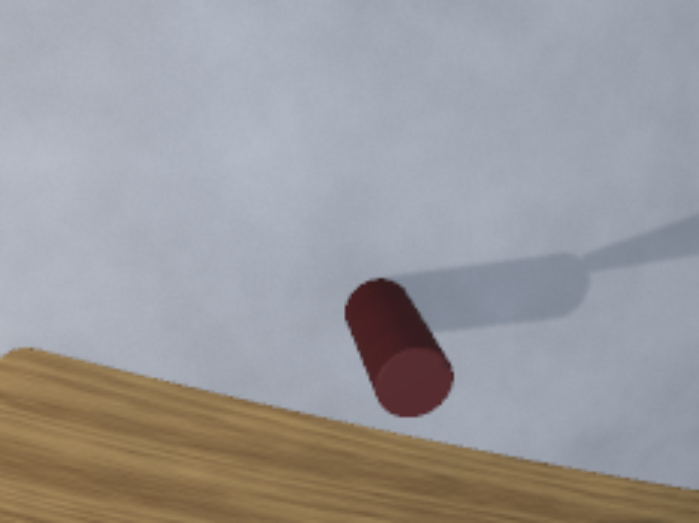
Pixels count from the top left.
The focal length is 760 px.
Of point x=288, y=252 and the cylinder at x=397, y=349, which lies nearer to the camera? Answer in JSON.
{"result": "cylinder at x=397, y=349"}

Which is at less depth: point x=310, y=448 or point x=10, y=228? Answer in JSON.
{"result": "point x=10, y=228"}

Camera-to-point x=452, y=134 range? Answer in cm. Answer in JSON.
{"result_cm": 22.6}

